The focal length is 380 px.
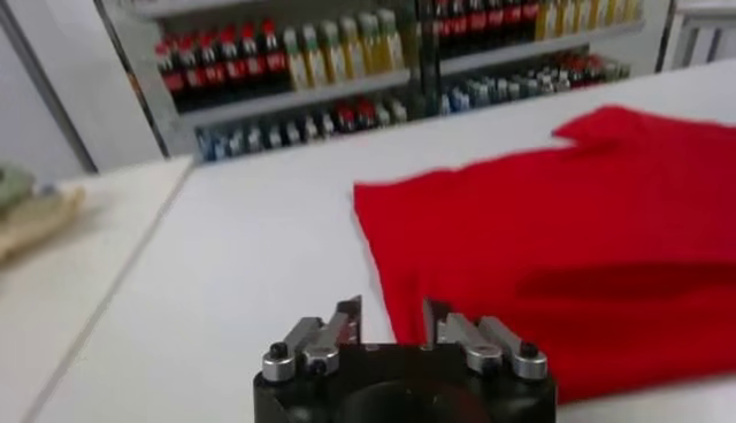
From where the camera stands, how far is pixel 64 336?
1.144ft

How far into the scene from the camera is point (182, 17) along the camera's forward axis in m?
1.479

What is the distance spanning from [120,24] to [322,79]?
64.5 centimetres

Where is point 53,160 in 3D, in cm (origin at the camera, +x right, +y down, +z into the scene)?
(-158.6, -28.8, 189.2)

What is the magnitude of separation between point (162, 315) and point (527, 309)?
0.323m

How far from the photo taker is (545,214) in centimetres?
39.5

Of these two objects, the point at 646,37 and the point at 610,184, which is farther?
the point at 646,37

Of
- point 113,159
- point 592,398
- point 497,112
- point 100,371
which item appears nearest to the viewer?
point 592,398

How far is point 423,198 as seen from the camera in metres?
0.460

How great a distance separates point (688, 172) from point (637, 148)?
0.253ft

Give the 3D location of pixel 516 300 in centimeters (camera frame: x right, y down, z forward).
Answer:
(11.7, 6.5, 29.8)

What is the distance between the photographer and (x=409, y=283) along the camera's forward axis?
0.338m

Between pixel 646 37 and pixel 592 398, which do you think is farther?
pixel 646 37

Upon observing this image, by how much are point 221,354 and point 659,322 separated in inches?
12.90

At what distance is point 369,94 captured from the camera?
1.651 metres

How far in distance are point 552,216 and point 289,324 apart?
28.1 cm

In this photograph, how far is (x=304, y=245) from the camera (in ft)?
1.375

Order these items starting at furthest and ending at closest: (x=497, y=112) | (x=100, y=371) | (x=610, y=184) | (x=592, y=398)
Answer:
(x=497, y=112)
(x=610, y=184)
(x=100, y=371)
(x=592, y=398)

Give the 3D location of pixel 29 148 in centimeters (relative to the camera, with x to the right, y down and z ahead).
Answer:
(-166.5, -33.7, 184.6)

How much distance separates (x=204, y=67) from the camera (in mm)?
1298

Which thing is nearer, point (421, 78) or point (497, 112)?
point (497, 112)

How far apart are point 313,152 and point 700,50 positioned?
276.6 cm

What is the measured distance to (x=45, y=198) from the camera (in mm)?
537
